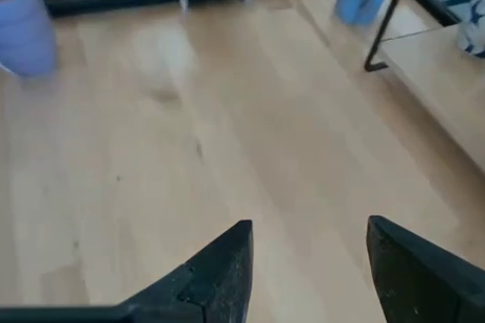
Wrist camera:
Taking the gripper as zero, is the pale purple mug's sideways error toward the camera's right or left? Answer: left
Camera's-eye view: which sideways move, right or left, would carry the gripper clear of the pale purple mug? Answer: right
